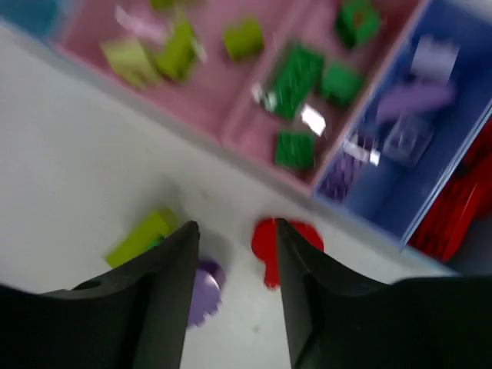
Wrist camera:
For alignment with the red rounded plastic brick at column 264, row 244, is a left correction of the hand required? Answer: no
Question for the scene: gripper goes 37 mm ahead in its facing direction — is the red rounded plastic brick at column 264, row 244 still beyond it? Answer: yes
